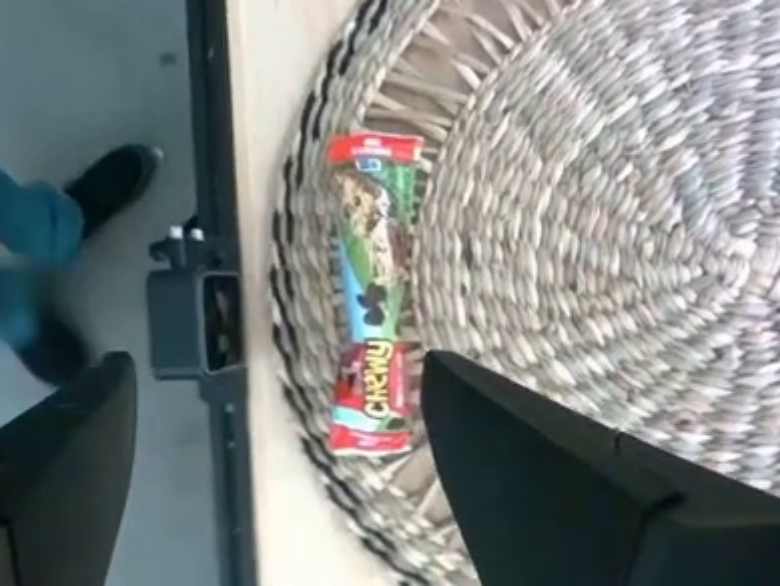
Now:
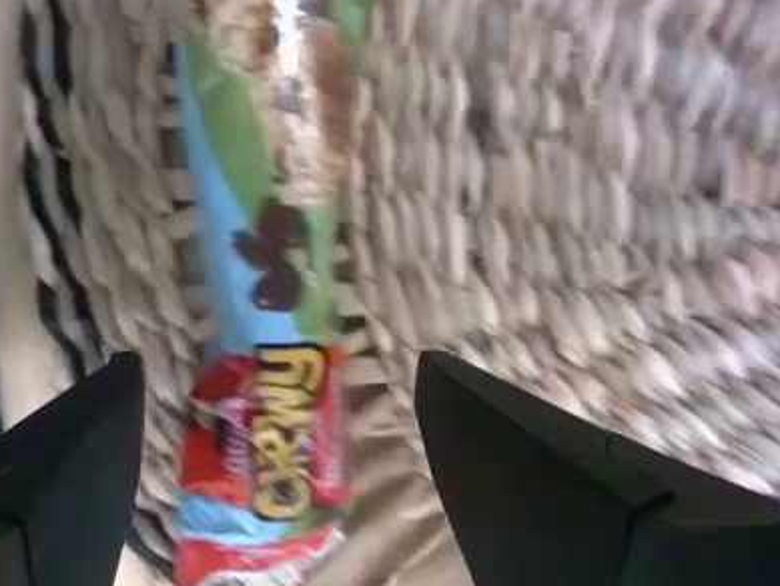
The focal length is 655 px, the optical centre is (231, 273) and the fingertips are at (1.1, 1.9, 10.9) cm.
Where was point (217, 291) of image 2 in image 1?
[350, 322]
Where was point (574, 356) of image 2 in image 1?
[519, 362]
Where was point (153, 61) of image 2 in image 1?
[327, 231]
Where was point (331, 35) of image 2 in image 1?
[396, 223]
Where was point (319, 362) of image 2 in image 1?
[391, 348]
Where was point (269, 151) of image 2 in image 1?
[371, 265]
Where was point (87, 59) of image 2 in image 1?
[300, 231]
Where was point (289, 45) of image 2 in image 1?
[380, 227]
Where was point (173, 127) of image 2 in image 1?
[334, 258]
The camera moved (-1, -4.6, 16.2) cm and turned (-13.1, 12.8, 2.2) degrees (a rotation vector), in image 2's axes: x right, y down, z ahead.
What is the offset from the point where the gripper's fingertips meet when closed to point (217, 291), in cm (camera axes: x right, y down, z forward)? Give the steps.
Same point in image 1: (350, 322)
Lens distortion: small
Without the rotation = (350, 322) rotated by (13.1, -12.8, -2.2) degrees = (201, 169)
Shift in y = 169 − 291 = -122 px
Pixels from centre = 169 − 273 = -104 px
Depth = (focal length × move down − pixels from centre × move ahead) / shift = (655 × (-4.6) − (-104) × 16.2) / (-122) = (-3013 − (-1684.8)) / (-122) = -1328.2 / (-122) = 10.9 cm
Right of the camera = (x − centre x) × depth / focal length = (217 − 231) × 10.9 / 655 = -0.2 cm
Down from the camera = (y − centre y) × depth / focal length = (291 − 273) × 10.9 / 655 = 0.3 cm
Offset = (right, down, depth) − fingertips = (-0.2, 0.3, 10.9) − (1.1, 1.9, 10.9) = (-1.3, -1.6, 0.0) cm
Is that point where the fingertips would close? maybe
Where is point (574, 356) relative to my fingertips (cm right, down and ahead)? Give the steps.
Same point in image 1: (519, 362)
Lens distortion: small
Without the rotation = (519, 362) rotated by (13.1, -12.8, -2.2) degrees = (357, 202)
Shift in x = 357 − 574 = -217 px
Pixels from centre = 357 − 231 = 126 px
Depth = (focal length × move right − pixels from centre × move ahead) / shift = (655 × (-1) − 126 × 16.2) / (-217) = (-655 − 2041.2) / (-217) = -2696.2 / (-217) = 12.4 cm
Right of the camera = (x − centre x) × depth / focal length = (574 − 231) × 12.4 / 655 = 6.5 cm
Down from the camera = (y − centre y) × depth / focal length = (356 − 273) × 12.4 / 655 = 1.6 cm
Offset = (right, down, depth) − fingertips = (6.5, 1.6, 12.4) − (1.1, 1.9, 10.9) = (5.4, -0.3, 1.5) cm
Is that point where the fingertips would close? no
